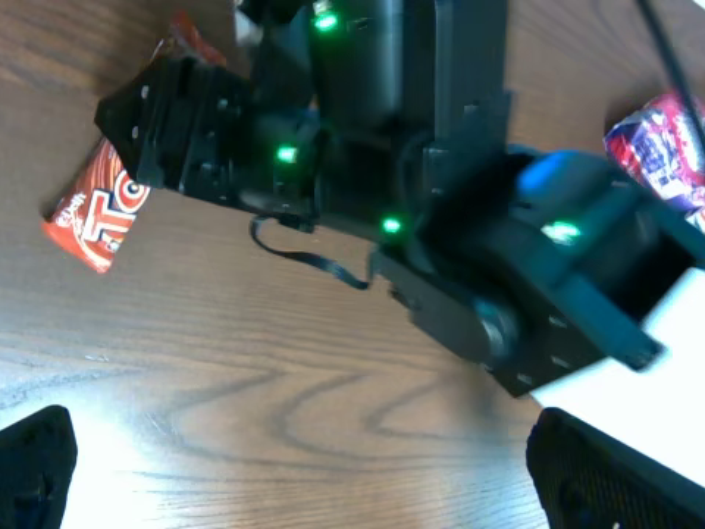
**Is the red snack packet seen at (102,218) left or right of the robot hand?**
Left for the red snack packet seen at (102,218).

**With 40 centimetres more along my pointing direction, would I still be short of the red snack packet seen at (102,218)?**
no

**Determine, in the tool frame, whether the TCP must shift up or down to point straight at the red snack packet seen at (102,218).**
The gripper should go down.

